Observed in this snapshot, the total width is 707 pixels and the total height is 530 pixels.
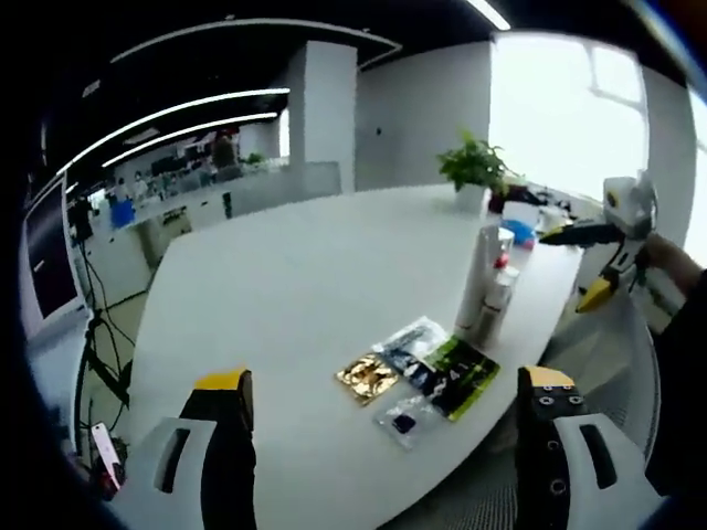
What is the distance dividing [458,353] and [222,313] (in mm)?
430

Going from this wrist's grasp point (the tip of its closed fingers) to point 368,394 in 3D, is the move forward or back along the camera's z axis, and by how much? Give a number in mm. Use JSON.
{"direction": "forward", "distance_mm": 141}

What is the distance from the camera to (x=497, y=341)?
13.20 inches

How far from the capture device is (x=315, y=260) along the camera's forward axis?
1.877 feet

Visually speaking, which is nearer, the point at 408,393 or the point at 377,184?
the point at 408,393

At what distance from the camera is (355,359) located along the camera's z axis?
1.037ft

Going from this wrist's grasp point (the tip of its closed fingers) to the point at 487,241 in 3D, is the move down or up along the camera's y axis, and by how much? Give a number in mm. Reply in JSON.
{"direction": "up", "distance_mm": 87}

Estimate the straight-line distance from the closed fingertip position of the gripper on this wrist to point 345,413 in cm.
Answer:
16.9

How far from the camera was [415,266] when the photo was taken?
54.7 cm

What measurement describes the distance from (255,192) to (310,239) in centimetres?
69.7

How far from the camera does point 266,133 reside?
4.32 metres

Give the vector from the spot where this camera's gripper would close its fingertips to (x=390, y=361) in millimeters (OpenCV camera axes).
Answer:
(21, 73, 185)

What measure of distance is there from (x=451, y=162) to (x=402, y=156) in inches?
81.48

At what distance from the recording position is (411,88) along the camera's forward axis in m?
2.26

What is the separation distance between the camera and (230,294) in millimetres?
437

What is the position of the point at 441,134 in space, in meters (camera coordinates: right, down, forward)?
(0.738, -1.592, 2.296)

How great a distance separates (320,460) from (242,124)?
19.641ft

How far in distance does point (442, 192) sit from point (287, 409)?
143.2cm

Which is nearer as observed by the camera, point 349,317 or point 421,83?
point 349,317

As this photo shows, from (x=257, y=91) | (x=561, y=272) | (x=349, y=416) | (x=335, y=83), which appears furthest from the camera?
(x=257, y=91)

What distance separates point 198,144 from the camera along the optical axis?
3.04 metres

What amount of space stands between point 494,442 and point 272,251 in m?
0.66

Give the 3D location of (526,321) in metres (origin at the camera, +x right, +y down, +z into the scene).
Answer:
(0.280, 0.093, 0.369)

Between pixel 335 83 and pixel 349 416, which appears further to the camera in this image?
pixel 335 83

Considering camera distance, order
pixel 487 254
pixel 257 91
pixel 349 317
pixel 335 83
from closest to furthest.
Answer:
pixel 487 254, pixel 349 317, pixel 335 83, pixel 257 91

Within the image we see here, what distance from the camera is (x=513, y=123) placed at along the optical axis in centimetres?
166.8

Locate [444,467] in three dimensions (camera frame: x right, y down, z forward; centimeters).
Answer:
(7.1, 20.7, 17.6)
